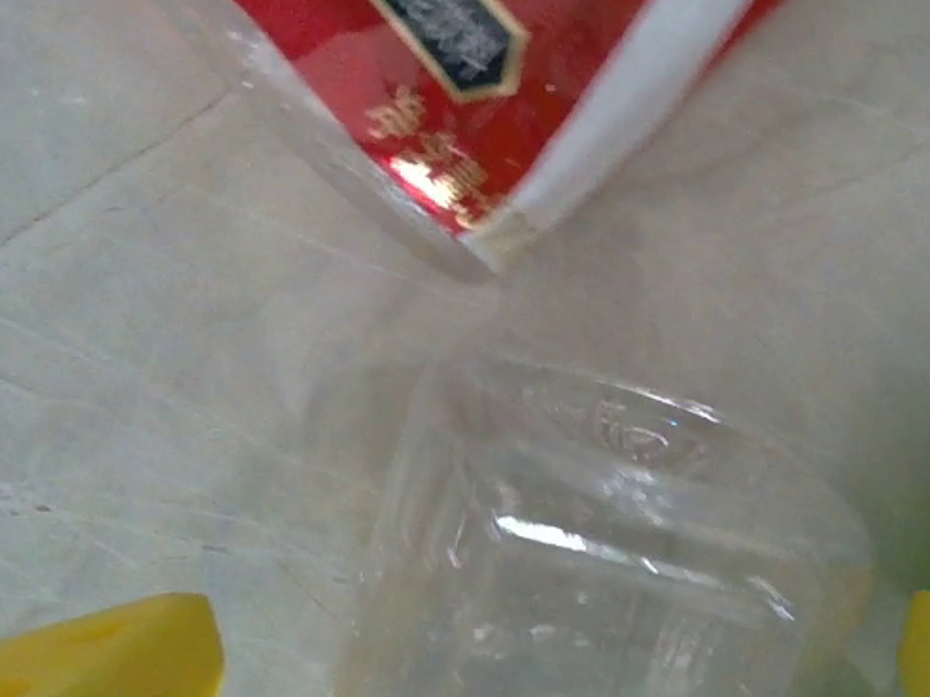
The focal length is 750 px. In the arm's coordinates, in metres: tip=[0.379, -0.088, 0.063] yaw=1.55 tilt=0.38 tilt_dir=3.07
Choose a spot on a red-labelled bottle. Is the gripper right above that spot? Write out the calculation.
Red-labelled bottle: at (488, 10)
Going straight down, the gripper lands at: (552, 525)
Gap right in the image ≈ -0.005 m
Gap up in the image ≈ 0.067 m
Image right, in the arm's axes = (cos(yaw), sin(yaw)) = (cos(1.55), sin(1.55)) = (0.021, 1.000)
Image up, in the arm's axes = (-sin(yaw), cos(yaw)) = (-1.000, 0.021)
Move = gap right × image right + gap up × image up = -0.005 × (0.021, 1.000) + 0.067 × (-1.000, 0.021) = (-0.067, -0.004) m
New position = tip + move = (0.379, -0.088) + (-0.067, -0.004) = (0.312, -0.092) m
Length of the move = √((-0.067)² + (-0.004)²) = 0.067 m
Lined up (within 0.02 m)? 0.067 ≥ 0.02, so no
